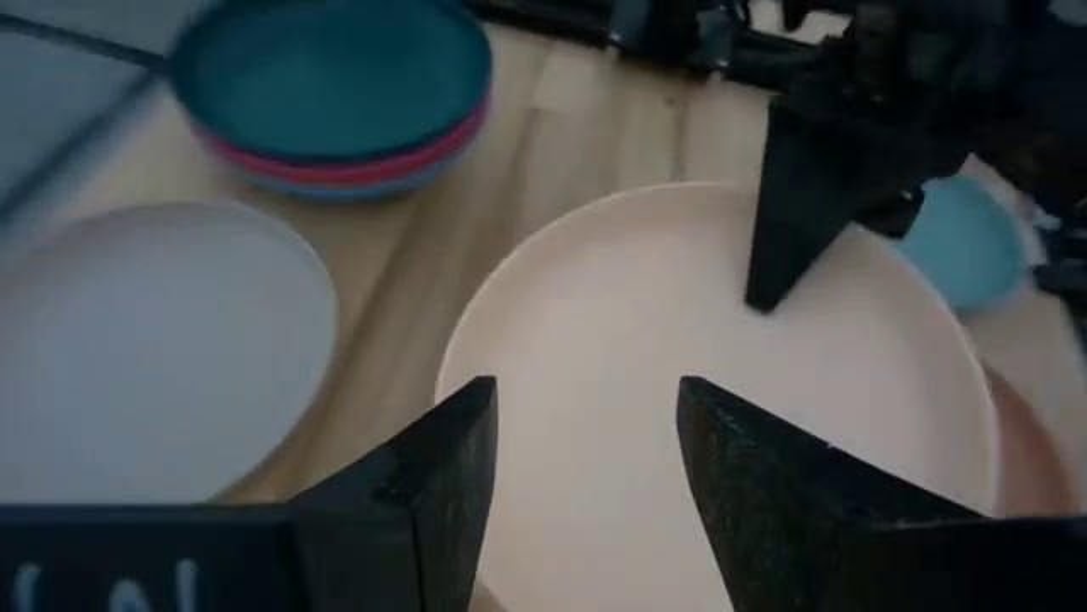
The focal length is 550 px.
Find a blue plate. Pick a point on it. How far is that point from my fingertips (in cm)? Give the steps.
Where the fingertips would meet: at (598, 408), depth ~ 11.0 cm
Blue plate: at (323, 82), depth ~ 35.3 cm
Ahead = object depth - fingertip depth = 35.3 - 11.0 = 24.3 cm
Right of the fingertips ~ -15.5 cm
Down from the fingertips ~ -16.7 cm
Total distance = sqrt(ahead**2 + right**2 + down**2) = sqrt(24.3**2 + (-15.5)**2 + (-16.7)**2) = 33.3 cm
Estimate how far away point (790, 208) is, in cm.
20.1
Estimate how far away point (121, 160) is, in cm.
33.4
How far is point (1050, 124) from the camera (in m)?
0.182
